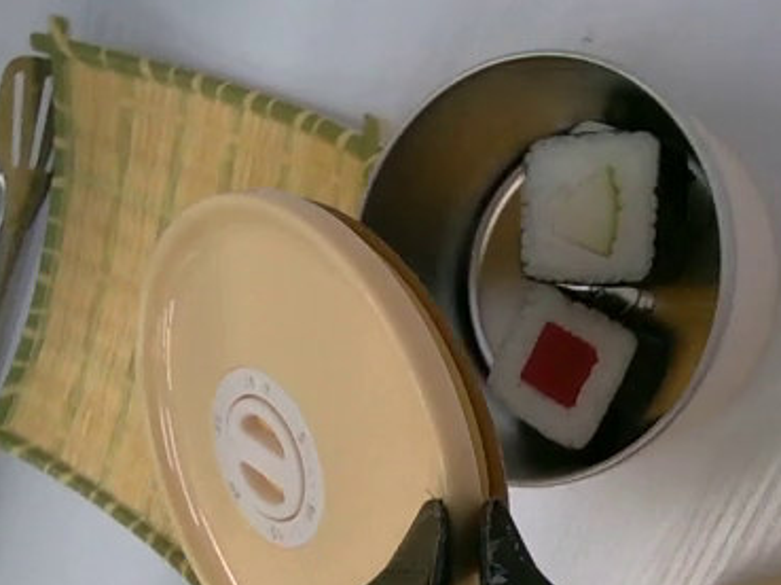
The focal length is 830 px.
Question: Quick check: width of the food?
[A] 69 millimeters
[B] 227 millimeters
[C] 38 millimeters
[D] 125 millimeters
Answer: C

Question: Please tell me the depth of the round lid as seen from the camera.
[A] 752 millimeters
[B] 185 millimeters
[C] 1516 millimeters
[D] 373 millimeters
Answer: B

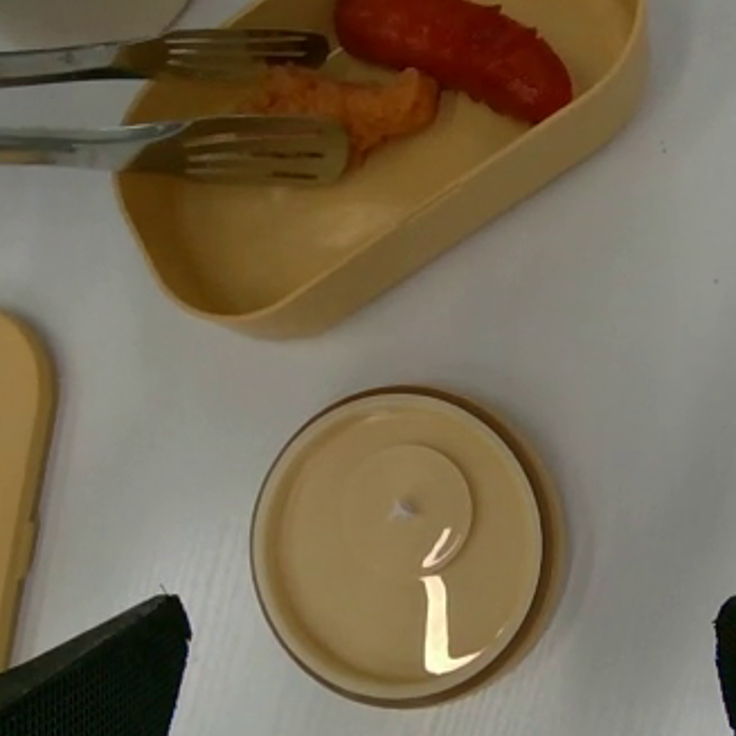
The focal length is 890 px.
Question: Quick check: width of the round tan lid?
[A] 215 millimeters
[B] 107 millimeters
Answer: B

Question: Please tell me the depth of the round tan lid as seen from the camera.
[A] 304 millimeters
[B] 147 millimeters
Answer: A

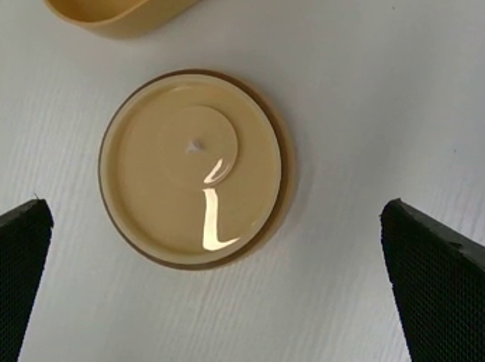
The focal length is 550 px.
Question: Please tell me the depth of the round tan lid as seen from the camera.
[A] 304 millimeters
[B] 176 millimeters
[C] 102 millimeters
Answer: A

